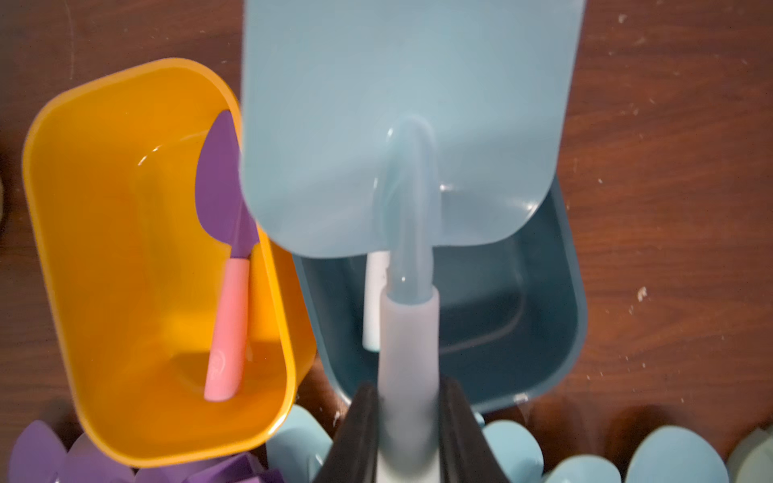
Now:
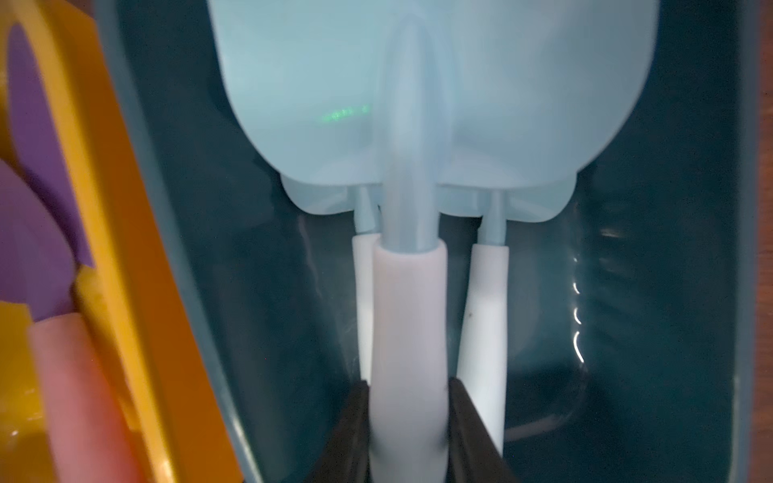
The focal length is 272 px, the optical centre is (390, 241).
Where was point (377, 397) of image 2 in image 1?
moved
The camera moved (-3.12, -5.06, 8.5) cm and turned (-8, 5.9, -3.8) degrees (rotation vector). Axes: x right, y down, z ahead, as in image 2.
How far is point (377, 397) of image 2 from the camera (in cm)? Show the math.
Match in image 1: it moved, so can't triangulate
Depth ≈ 7.3 cm
